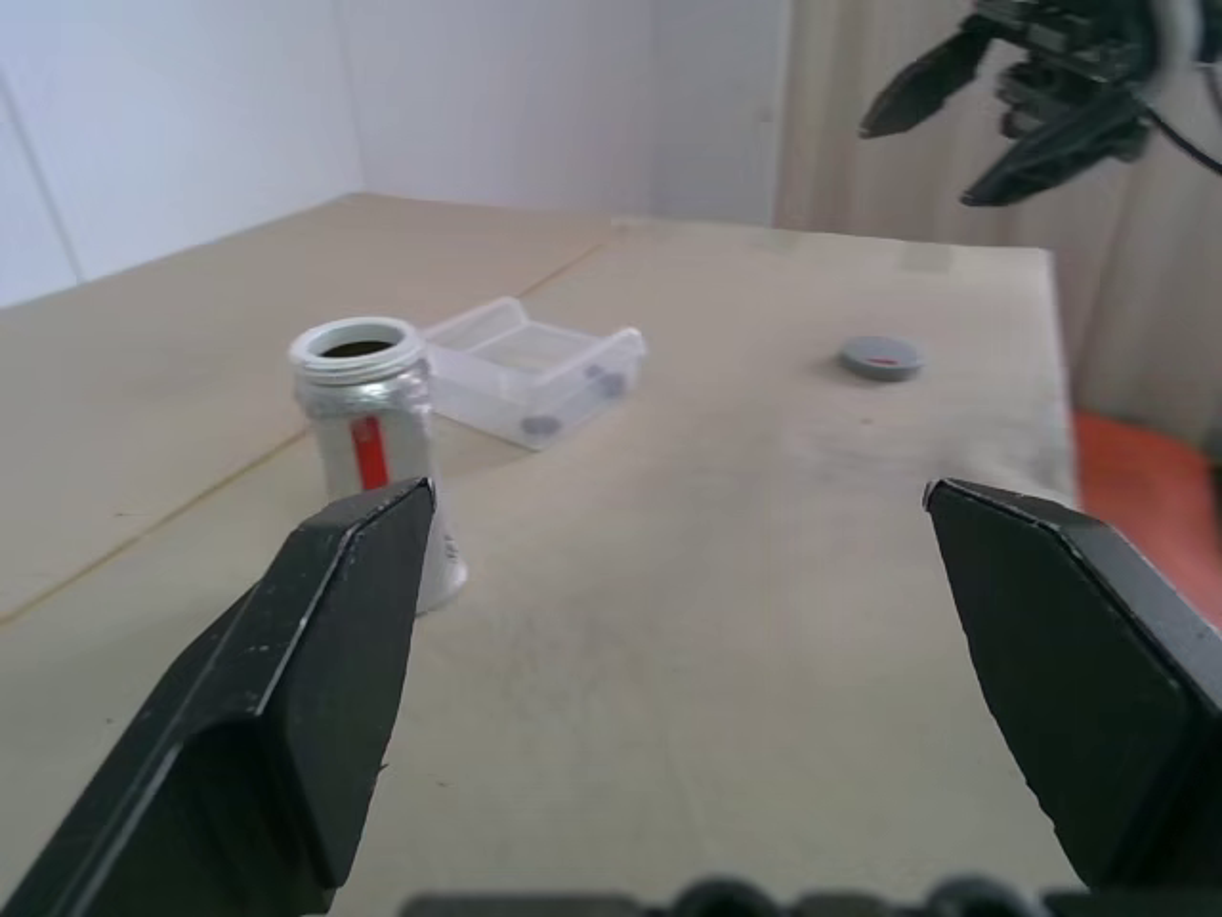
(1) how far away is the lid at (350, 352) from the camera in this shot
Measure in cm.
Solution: 26.8 centimeters
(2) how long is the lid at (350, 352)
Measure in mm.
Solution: 44 millimeters
